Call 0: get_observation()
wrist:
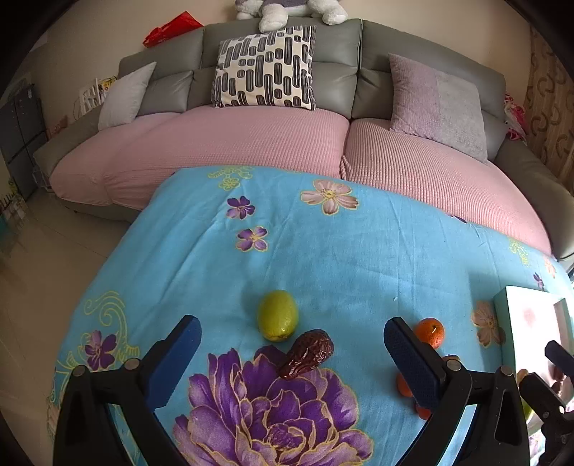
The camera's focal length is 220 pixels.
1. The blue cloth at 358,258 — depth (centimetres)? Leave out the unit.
26.0
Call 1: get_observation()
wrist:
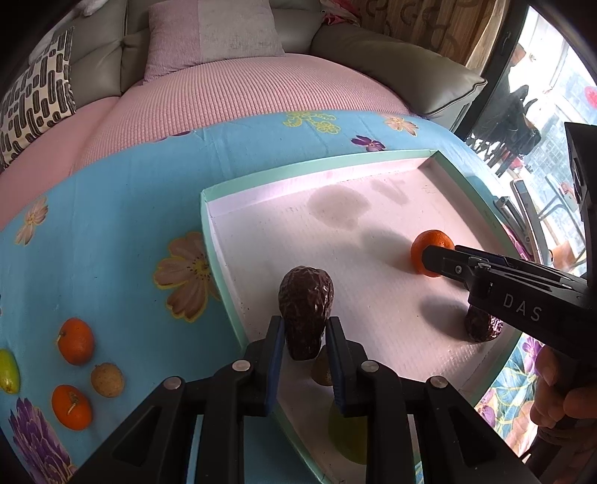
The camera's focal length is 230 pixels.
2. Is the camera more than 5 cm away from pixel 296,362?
yes
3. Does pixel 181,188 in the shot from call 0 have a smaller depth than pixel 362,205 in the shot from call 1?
no
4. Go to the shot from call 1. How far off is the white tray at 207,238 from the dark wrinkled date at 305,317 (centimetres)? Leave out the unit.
7.7
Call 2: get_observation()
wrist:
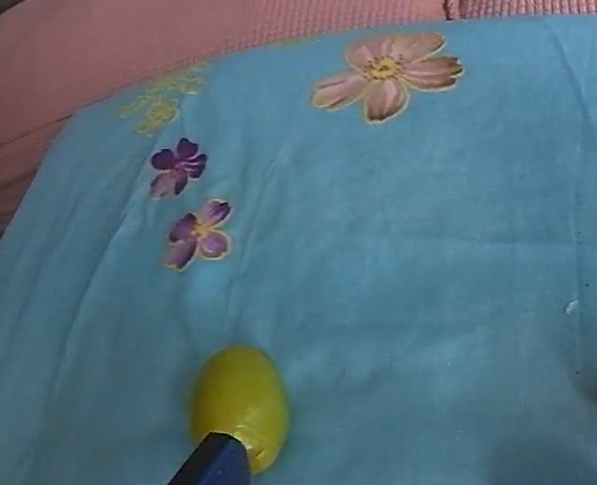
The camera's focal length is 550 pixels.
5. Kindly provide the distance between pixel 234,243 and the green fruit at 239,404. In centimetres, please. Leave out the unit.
10.0
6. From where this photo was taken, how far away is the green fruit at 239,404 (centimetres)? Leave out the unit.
19.2
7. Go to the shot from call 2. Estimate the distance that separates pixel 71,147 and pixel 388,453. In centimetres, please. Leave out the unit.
34.4
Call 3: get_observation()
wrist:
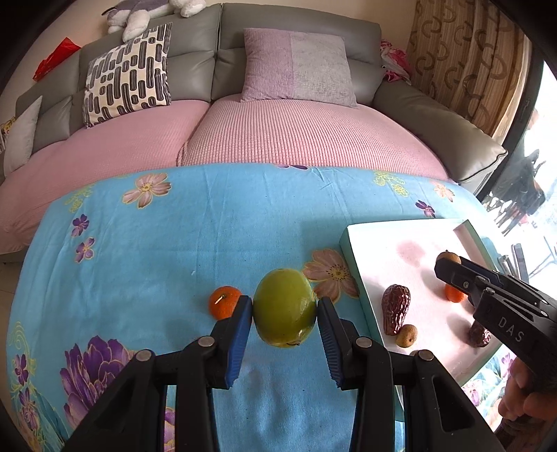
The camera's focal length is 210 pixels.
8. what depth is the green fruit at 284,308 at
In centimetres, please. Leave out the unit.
10.9
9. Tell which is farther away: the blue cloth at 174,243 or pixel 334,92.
pixel 334,92
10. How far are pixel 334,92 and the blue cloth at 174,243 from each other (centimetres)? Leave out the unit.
68.7
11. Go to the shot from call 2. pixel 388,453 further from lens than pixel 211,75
no
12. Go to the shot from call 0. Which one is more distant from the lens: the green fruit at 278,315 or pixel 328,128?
pixel 328,128
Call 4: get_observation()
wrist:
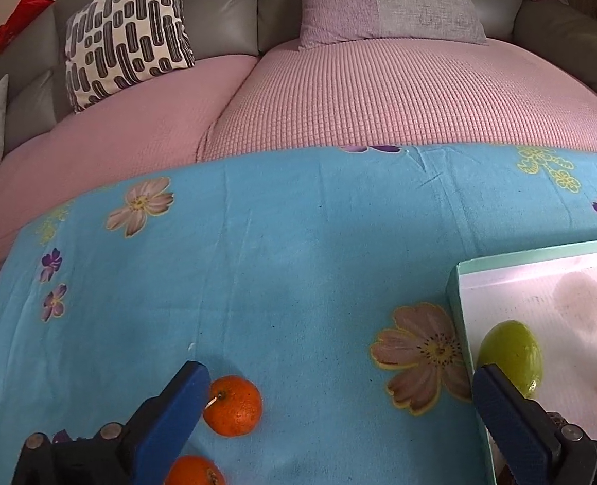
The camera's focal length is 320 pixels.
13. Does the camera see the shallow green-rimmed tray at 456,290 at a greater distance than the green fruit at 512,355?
yes
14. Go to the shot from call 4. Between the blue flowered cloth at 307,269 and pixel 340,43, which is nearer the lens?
blue flowered cloth at 307,269
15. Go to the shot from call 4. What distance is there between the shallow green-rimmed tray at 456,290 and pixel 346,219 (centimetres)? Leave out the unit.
10.7
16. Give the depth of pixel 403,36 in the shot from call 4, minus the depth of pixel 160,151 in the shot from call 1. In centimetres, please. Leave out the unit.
31.2
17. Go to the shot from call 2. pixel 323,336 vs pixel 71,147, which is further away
pixel 71,147
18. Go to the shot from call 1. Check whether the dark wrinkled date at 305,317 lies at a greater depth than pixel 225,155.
no
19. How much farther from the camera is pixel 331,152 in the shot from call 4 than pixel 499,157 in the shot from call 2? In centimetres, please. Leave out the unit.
6.3
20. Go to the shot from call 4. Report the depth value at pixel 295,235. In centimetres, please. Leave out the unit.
24.6
